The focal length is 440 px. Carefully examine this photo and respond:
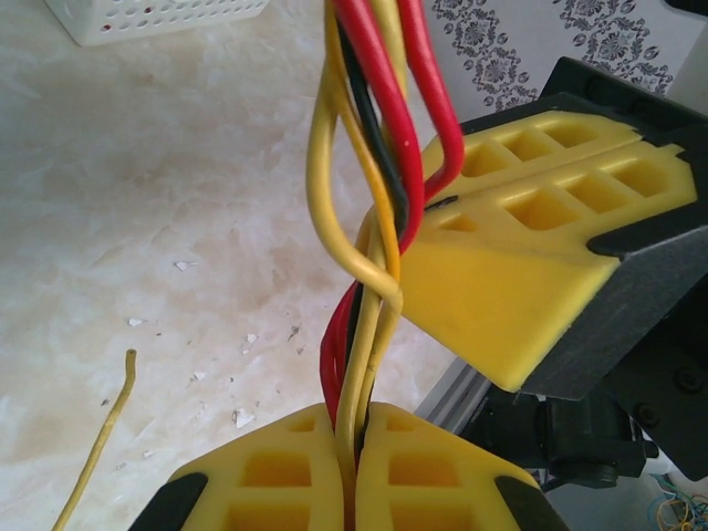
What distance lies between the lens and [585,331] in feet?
0.26

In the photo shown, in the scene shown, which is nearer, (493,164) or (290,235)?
(493,164)

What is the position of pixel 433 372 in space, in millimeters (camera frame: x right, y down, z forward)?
(87, 104, 439)

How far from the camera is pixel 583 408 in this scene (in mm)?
365

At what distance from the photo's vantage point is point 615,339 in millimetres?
85

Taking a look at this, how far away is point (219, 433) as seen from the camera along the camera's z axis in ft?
0.95

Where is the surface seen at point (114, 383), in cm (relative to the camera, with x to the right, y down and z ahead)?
(-13.9, 6.8, 25.9)

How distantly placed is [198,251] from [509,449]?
339 millimetres

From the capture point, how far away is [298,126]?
42.6 cm

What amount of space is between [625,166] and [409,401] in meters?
0.35

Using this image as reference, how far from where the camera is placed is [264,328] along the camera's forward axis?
33.5 centimetres

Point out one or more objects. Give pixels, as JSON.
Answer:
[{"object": "twisted cables", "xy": [372, 167]}]

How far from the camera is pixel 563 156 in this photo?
89 millimetres

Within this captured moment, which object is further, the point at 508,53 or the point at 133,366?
the point at 508,53

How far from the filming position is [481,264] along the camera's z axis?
74mm

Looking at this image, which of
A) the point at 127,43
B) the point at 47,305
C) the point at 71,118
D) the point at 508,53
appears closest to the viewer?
the point at 47,305

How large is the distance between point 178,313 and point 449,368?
28.7cm

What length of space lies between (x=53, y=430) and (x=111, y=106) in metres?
0.22
